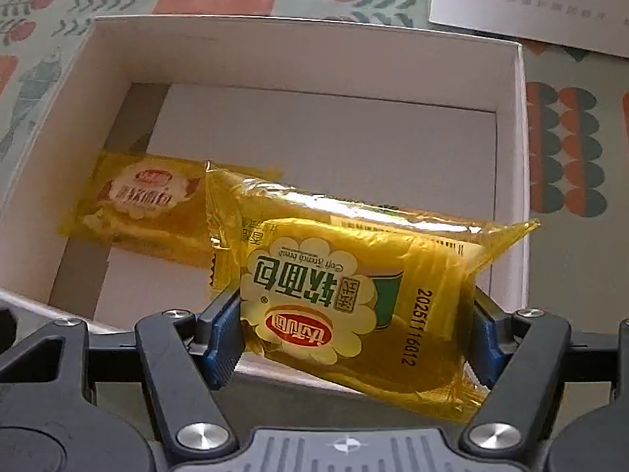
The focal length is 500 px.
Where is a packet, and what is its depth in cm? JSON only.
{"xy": [359, 296], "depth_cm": 11.1}
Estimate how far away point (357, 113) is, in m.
0.293
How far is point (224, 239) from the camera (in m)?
0.136
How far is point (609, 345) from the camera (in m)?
0.081
